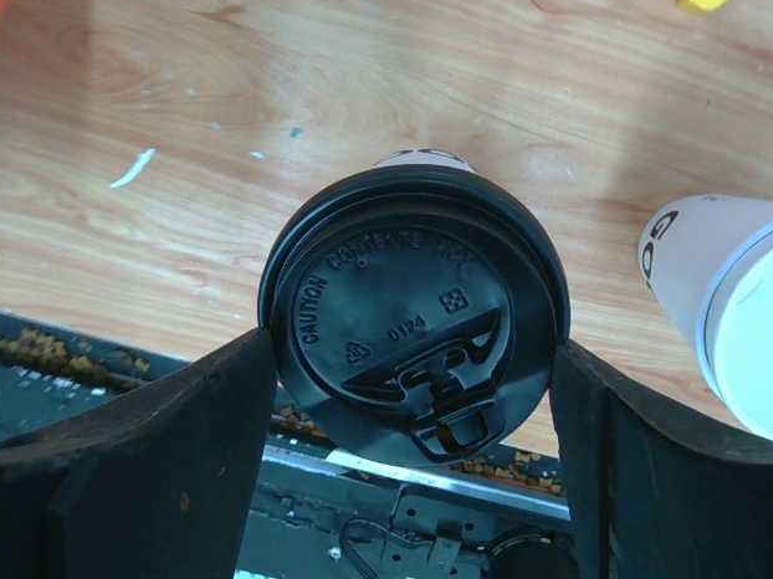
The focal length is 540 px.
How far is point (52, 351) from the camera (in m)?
0.35
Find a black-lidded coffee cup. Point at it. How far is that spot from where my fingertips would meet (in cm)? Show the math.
Where the fingertips would meet: pixel (412, 342), depth ≈ 14.9 cm
Black-lidded coffee cup: pixel (414, 302), depth ≈ 13.4 cm
Forward = object depth − fingertip depth = 13.4 − 14.9 = -1.5 cm
Right of the fingertips ≈ 0.1 cm
Down from the fingertips ≈ -1.2 cm
Straight-line distance = √(forward² + right² + down²) = √((-1.5)² + 0.1² + (-1.2)²) = 1.9 cm
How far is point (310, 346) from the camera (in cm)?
14.1
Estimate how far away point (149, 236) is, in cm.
30.9
